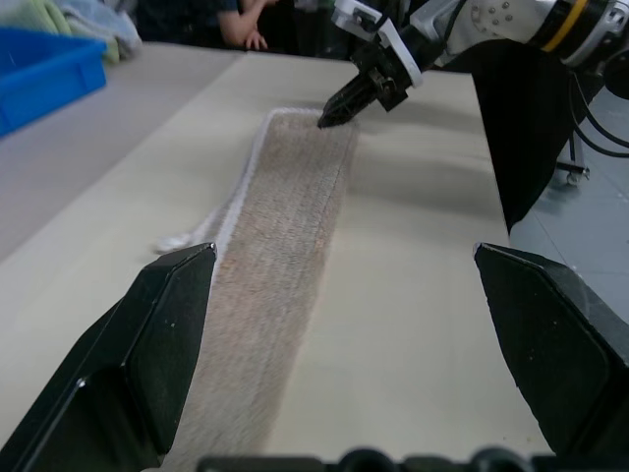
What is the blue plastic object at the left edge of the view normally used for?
Holding or storing things
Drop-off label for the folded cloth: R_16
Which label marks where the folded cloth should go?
The folded cloth should go to R_16.
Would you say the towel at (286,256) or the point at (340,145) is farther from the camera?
the point at (340,145)
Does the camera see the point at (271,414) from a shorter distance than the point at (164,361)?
no
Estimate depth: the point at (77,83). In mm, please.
approximately 512 millimeters
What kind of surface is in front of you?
A pale, flat tabletop
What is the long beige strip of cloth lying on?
The table
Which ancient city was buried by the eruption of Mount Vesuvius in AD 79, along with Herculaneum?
Pompeii was buried along with Herculaneum.
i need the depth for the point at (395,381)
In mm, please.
approximately 224 millimeters
